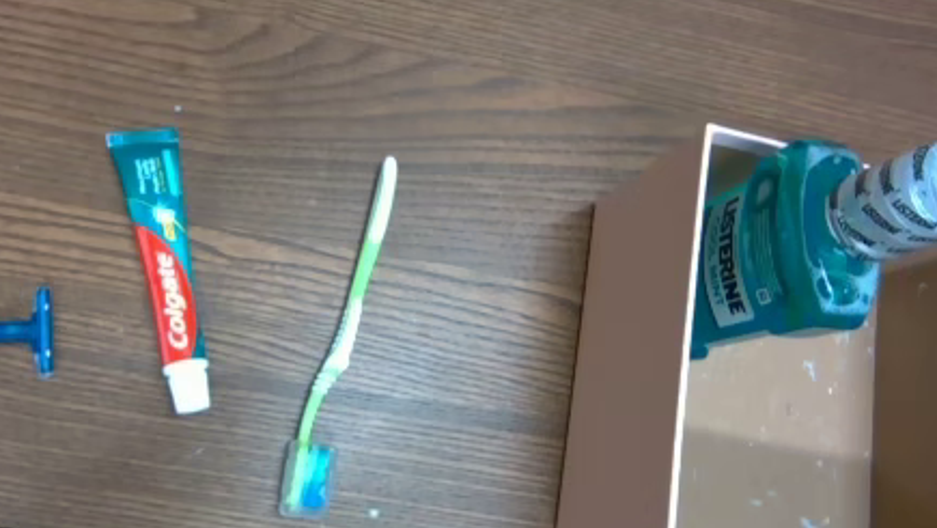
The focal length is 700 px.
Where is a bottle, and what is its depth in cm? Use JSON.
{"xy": [806, 227], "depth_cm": 25.7}
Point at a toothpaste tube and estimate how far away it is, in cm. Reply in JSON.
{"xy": [141, 149], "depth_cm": 34.9}
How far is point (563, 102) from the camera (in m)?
0.403
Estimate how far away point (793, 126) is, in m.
0.426
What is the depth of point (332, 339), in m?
0.357
